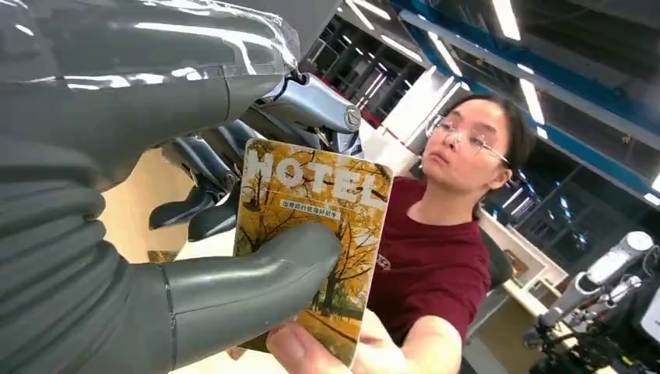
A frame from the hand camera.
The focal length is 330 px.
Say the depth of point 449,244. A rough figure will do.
about 27 inches
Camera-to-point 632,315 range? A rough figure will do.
about 51 inches
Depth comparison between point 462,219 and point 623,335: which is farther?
point 623,335
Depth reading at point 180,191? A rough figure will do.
about 23 inches
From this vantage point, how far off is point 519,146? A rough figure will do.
about 25 inches
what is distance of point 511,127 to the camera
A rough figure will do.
about 25 inches
